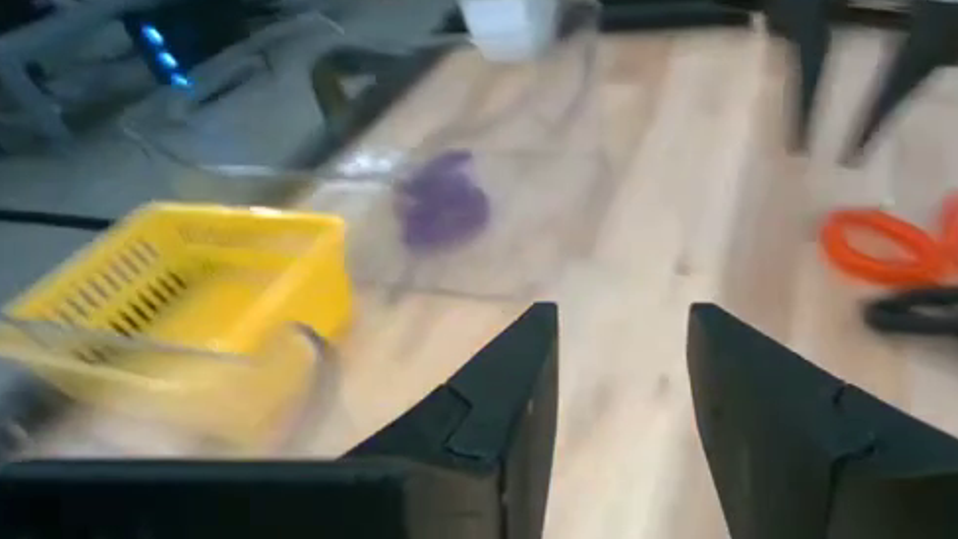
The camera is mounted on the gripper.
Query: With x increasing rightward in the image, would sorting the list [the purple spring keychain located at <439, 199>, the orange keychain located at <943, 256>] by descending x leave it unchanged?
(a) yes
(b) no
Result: b
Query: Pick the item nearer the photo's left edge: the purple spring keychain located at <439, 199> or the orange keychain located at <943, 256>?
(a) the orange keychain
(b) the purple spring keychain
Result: b
